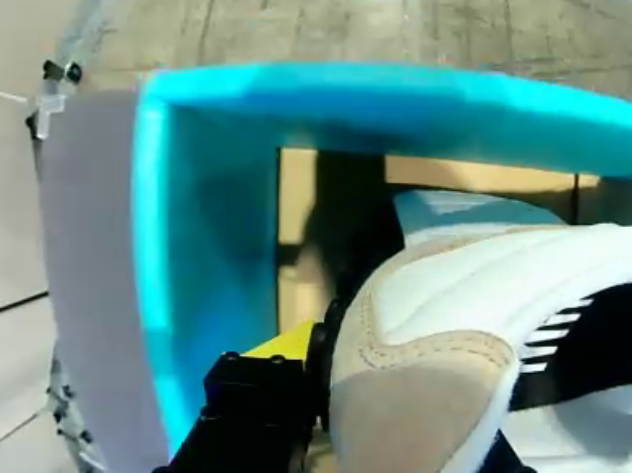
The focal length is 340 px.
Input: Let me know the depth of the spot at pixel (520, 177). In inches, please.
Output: 7.8 inches
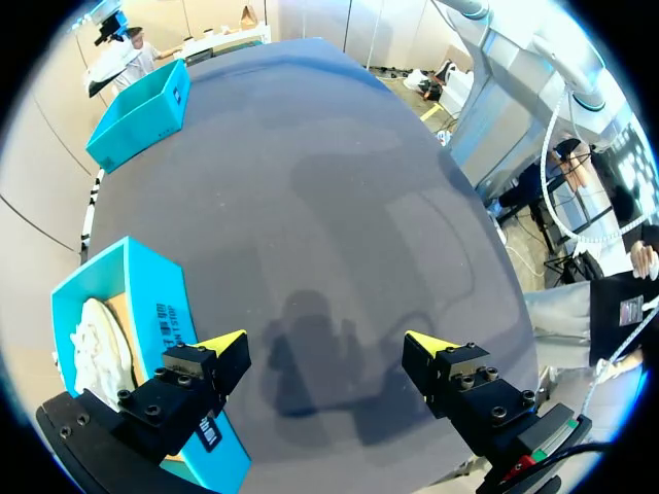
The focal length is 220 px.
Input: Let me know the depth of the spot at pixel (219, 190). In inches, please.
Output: 14.7 inches
